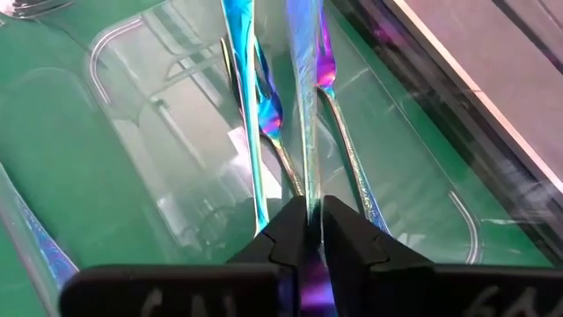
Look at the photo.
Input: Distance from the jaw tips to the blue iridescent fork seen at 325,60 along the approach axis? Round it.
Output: The blue iridescent fork seen at 325,60: 9 cm.
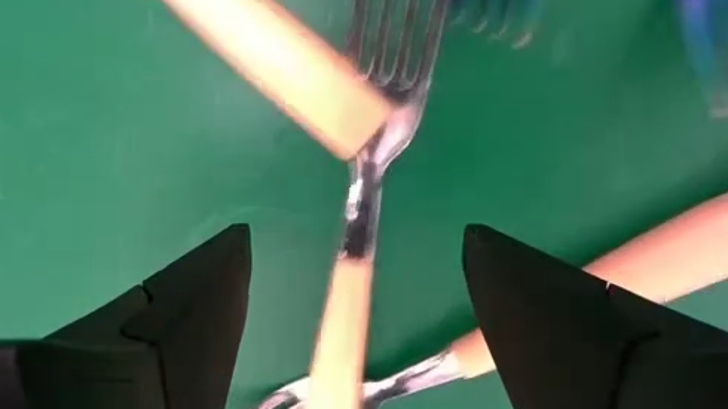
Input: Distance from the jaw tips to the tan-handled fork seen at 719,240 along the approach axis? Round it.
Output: The tan-handled fork seen at 719,240: 2 cm.
